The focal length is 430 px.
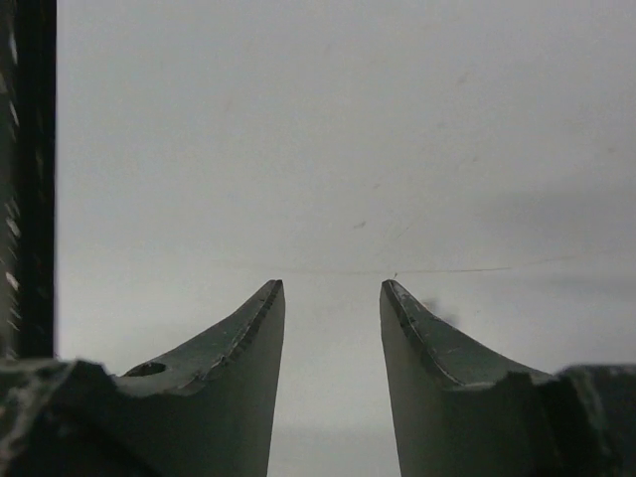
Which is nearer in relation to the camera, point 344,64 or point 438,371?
point 438,371

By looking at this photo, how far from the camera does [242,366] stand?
0.265 ft

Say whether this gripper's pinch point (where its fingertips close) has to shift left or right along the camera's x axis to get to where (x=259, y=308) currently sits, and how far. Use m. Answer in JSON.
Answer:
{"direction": "left", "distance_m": 0.020}

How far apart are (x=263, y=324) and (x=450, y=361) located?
1.80 inches

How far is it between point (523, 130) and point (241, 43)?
182mm

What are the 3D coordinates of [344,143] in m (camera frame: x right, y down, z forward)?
(0.017, -0.058, 0.263)

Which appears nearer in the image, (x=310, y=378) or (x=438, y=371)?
(x=438, y=371)

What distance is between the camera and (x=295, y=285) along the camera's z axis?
0.886ft

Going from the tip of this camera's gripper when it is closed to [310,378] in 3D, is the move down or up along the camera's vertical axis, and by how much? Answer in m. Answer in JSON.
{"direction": "down", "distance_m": 0.072}

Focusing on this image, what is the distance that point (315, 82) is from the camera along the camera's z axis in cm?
26.0

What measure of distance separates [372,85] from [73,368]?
253 millimetres

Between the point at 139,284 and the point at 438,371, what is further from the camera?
the point at 139,284

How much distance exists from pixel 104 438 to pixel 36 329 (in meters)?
0.281

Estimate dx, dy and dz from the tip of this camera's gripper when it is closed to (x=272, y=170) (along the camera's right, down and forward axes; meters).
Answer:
(-0.032, -0.059, 0.114)

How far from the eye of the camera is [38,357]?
27.2 centimetres

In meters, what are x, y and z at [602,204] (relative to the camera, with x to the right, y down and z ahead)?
(0.185, -0.022, 0.269)

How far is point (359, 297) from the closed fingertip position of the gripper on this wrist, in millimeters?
125

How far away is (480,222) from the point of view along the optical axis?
0.268 metres

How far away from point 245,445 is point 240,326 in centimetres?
2.7

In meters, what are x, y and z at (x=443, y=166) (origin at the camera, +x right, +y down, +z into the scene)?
(0.079, -0.045, 0.265)

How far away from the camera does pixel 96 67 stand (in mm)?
257

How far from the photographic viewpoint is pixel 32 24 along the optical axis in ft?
0.833

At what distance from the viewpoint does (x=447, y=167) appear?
26.5cm

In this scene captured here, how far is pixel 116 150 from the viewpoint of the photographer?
261 millimetres

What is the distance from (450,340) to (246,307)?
53 millimetres
